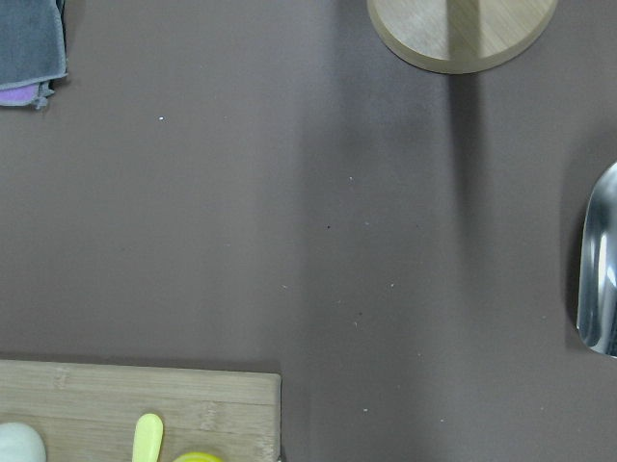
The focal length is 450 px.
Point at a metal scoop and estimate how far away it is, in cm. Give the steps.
Location: (596, 322)
Edges: (596, 183), (596, 351)
Size in pixels = 351 - 183 = 168 px
True size ≈ 11.5 cm
Depth = focal length * true size / size in pixels = 450 * 11.5 / 168 = 30.8 cm
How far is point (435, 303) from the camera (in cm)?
33.9
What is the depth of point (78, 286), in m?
0.40
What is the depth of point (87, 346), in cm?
39.1
